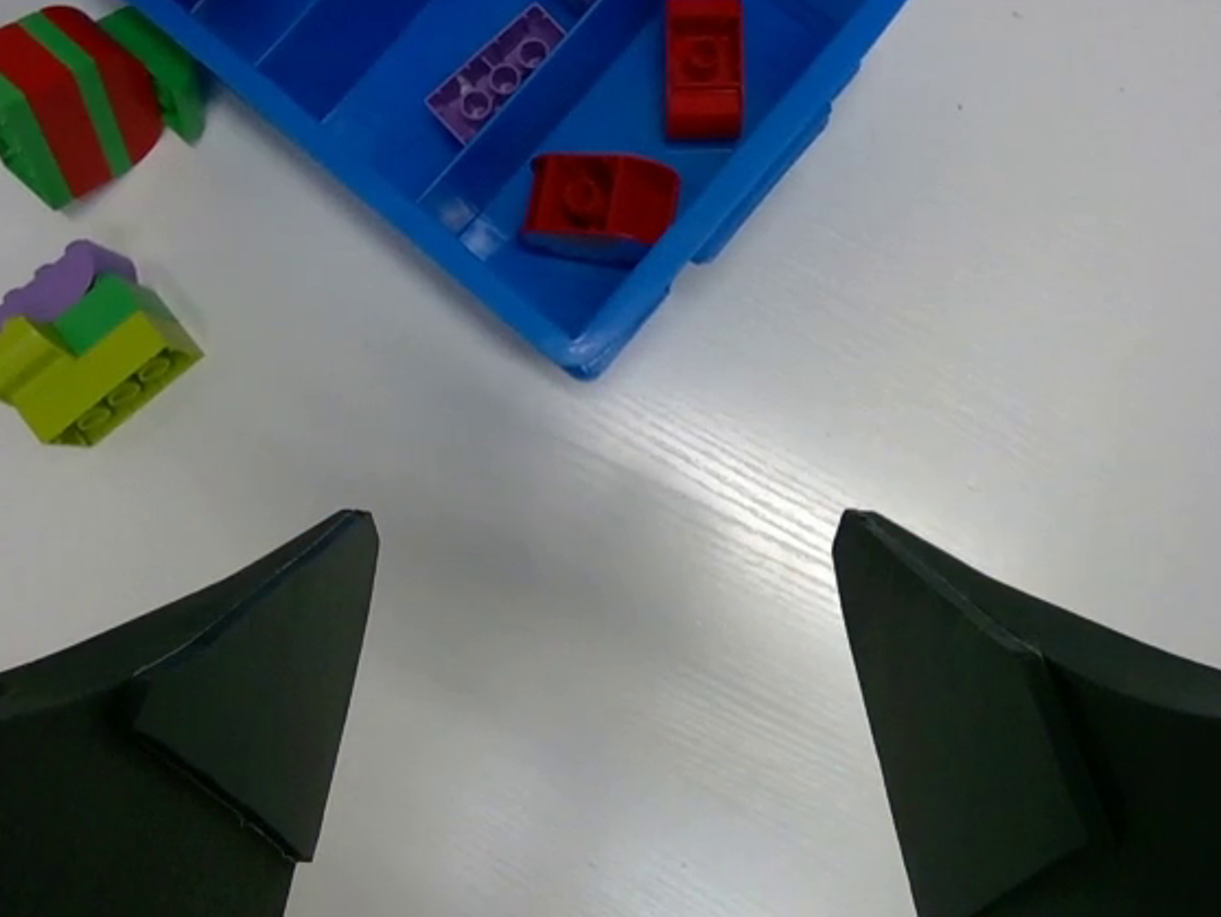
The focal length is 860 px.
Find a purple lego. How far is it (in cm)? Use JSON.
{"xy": [484, 84], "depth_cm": 36.5}
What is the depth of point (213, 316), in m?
0.37
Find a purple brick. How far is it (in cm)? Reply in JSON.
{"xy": [62, 283], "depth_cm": 34.6}
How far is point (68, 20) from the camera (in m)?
0.33
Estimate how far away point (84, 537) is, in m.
0.37
